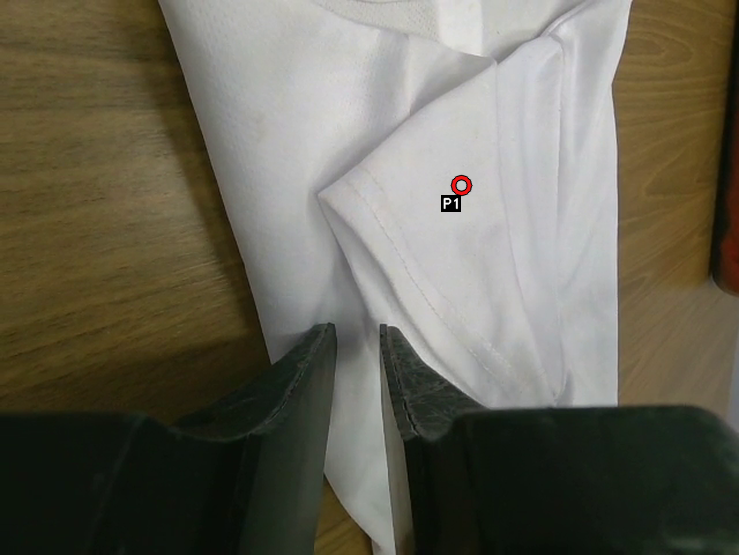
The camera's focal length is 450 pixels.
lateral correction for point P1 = right 4.2 cm
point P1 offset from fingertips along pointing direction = 6.1 cm
